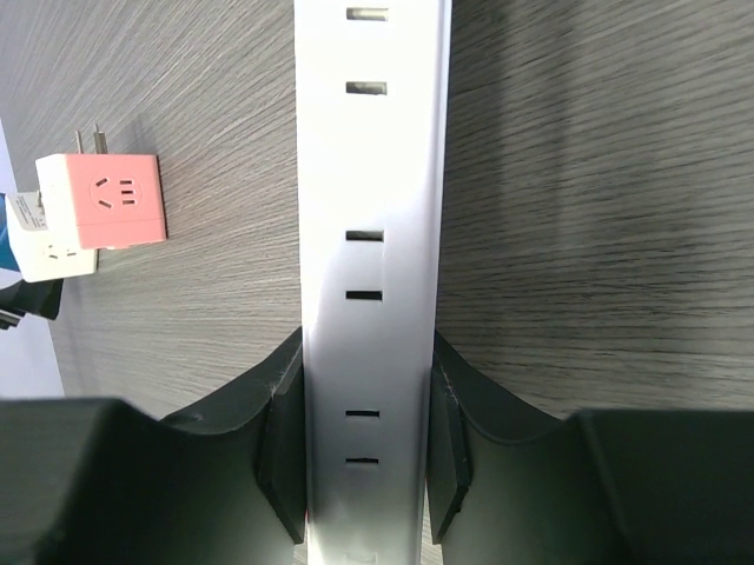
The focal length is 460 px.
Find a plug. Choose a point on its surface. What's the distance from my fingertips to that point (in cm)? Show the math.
Where the fingertips would meet: pixel (370, 337), depth: about 14.9 cm
Plug: pixel (103, 197), depth: about 28.7 cm
Forward = object depth - fingertip depth = 28.7 - 14.9 = 13.8 cm
Right of the fingertips: about -17.0 cm
Down from the fingertips: about -7.1 cm
Total distance = sqrt(forward^2 + right^2 + down^2) = sqrt(13.8^2 + (-17.0)^2 + (-7.1)^2) = 23.0 cm
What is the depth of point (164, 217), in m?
0.32
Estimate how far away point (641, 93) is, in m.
0.11
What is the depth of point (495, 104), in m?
0.14
